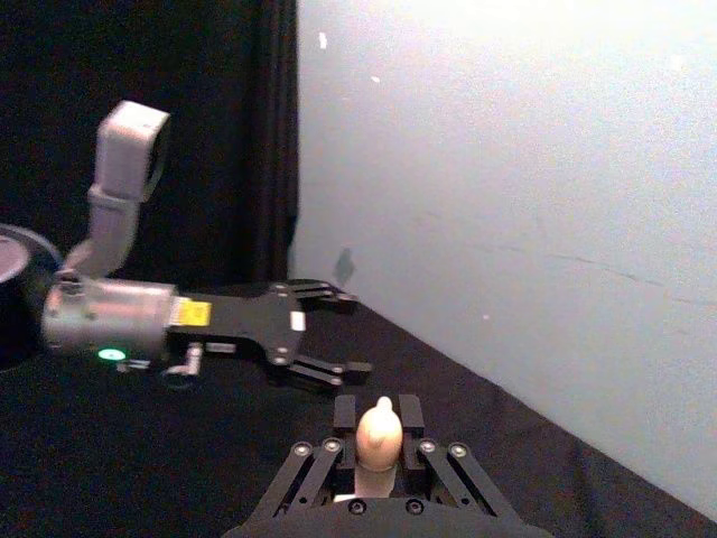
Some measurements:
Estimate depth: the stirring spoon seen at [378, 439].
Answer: 5.6 inches
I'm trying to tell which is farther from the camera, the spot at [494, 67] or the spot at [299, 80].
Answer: The spot at [299, 80]
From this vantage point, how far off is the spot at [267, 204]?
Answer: 36.3 inches
